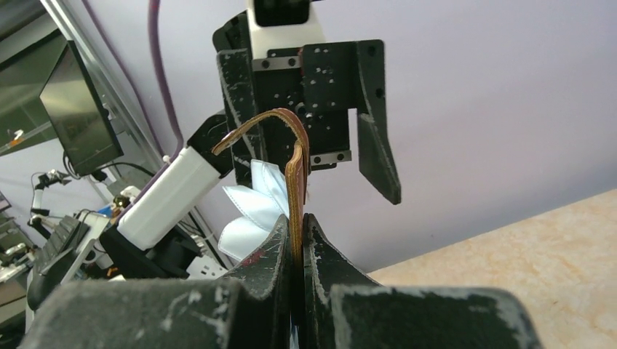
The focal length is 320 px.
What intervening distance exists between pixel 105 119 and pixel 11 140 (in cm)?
350.6

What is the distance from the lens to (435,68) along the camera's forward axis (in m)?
0.61

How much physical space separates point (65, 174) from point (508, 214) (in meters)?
3.84

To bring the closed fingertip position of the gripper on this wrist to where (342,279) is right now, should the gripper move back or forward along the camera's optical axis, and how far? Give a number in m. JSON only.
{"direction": "back", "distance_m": 0.073}

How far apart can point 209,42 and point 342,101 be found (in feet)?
1.59

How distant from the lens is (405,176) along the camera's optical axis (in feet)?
2.28

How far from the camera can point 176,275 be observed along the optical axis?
0.44 m

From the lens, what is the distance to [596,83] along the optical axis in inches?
23.51

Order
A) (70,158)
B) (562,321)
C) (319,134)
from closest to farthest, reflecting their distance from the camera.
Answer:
(319,134) → (562,321) → (70,158)

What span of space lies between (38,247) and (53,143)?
1.16 meters

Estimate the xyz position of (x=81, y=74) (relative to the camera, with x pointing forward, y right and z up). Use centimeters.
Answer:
(53.3, -38.9, 17.5)

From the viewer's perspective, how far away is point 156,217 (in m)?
0.40

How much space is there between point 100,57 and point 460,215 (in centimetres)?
85.2

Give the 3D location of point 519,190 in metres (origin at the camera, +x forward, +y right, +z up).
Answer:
(0.682, 0.460, -0.030)

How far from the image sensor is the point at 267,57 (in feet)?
0.79

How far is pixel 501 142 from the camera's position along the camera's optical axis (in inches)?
25.54

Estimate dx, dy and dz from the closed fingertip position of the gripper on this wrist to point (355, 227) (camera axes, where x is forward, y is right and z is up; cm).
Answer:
(60.5, 11.6, -10.2)

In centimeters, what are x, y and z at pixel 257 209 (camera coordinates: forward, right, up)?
(17.6, -2.8, -1.8)

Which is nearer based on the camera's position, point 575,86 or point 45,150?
point 575,86

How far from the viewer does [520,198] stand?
689 mm

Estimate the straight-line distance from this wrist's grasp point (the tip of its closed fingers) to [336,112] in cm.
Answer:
13.1

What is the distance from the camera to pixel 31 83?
131.65 inches

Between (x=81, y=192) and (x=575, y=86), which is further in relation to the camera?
(x=81, y=192)

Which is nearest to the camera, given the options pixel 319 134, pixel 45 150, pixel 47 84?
pixel 319 134

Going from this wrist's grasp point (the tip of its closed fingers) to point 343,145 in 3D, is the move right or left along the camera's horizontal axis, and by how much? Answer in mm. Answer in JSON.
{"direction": "right", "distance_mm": 33}

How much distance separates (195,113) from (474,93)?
1.892ft
